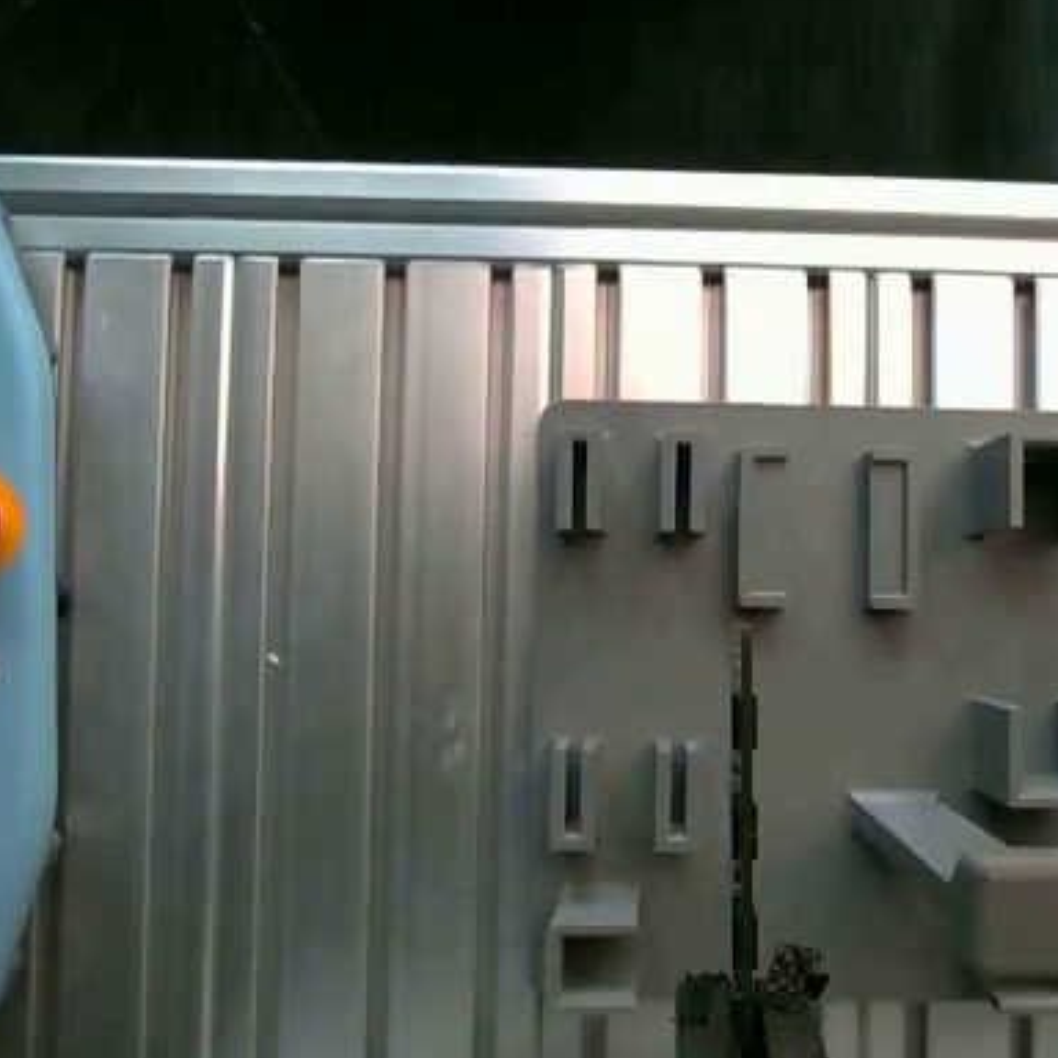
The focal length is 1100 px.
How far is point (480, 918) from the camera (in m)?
0.40
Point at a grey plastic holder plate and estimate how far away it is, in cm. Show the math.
Position in the image: (905, 557)
Opposite edges: (815, 942), (825, 408)
Size in pixels = sqrt((825 - 815)**2 + (942 - 408)**2) = 534 px
Real size ~ 19.6 cm
Distance = focal length * real size / size in pixels = 1100 * 19.6 / 534 = 40.4 cm
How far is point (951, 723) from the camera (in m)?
0.40
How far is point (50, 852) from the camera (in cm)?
39.2
